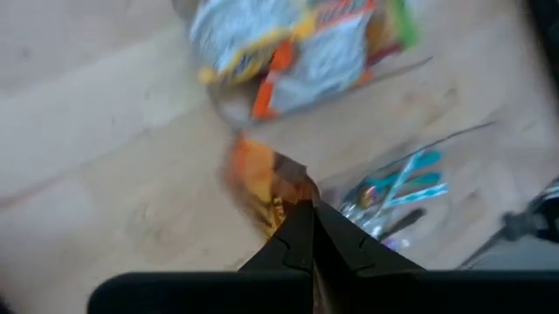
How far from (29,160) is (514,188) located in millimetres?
667

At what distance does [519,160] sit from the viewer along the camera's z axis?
462 mm

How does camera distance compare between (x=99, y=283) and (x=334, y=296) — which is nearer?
(x=334, y=296)

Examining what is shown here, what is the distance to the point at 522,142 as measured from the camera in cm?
46.3

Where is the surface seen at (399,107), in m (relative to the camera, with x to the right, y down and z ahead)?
(0.166, -0.074, 0.398)

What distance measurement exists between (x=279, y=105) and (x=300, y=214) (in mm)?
225

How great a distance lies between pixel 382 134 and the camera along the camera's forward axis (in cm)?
39.2

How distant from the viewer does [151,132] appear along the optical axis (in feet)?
1.038

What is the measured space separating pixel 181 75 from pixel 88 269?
0.237m

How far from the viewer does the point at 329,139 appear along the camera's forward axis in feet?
1.224

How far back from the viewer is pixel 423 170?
0.413 m

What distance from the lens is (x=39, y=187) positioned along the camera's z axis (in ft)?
0.950

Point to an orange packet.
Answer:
(261, 188)

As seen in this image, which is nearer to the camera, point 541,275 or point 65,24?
point 541,275

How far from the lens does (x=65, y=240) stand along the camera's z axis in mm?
298

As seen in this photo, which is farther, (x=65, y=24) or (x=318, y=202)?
(x=65, y=24)

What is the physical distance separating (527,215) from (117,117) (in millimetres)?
633

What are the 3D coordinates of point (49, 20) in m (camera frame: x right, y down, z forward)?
(-0.237, -0.143, 0.286)
